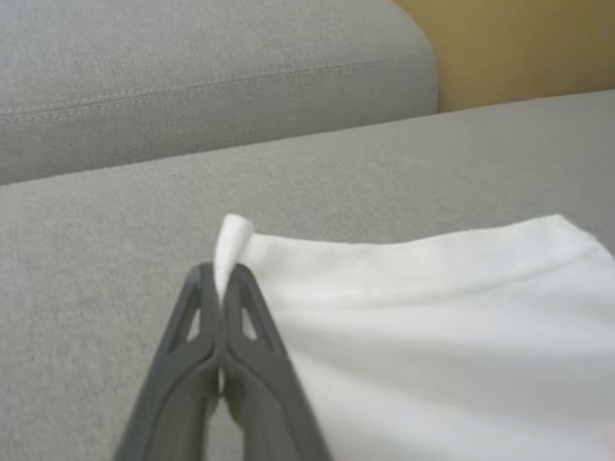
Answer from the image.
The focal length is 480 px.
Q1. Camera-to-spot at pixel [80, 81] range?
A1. 14.2 in

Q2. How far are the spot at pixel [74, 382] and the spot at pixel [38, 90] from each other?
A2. 10.7 in

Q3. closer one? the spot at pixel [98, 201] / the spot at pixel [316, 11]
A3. the spot at pixel [98, 201]

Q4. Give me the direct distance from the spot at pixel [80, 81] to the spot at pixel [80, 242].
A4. 8.0 in

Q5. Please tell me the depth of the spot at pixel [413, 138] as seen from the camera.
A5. 13.9 in

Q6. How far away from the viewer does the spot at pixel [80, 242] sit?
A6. 8.7 in

